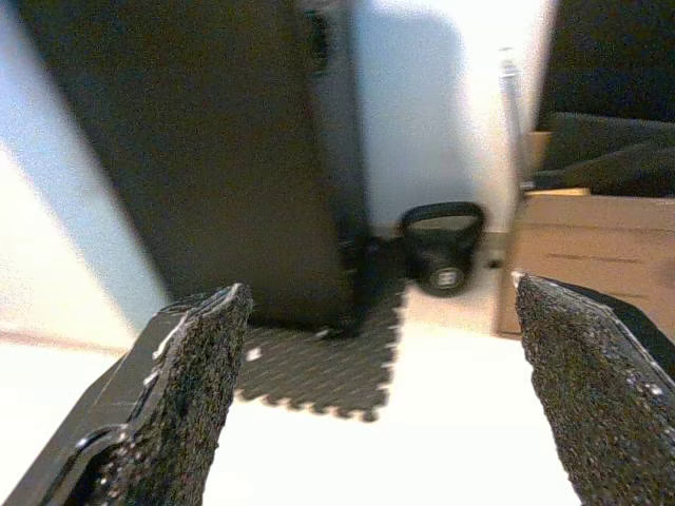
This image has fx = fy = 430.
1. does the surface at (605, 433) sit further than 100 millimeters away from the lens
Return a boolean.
false
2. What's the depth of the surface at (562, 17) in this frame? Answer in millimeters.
752
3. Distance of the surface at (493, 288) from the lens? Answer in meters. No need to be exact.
1.08
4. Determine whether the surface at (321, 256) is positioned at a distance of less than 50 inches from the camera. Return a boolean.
true
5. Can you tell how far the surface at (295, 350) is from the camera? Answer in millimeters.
952
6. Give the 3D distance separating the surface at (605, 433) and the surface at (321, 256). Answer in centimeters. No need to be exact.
76
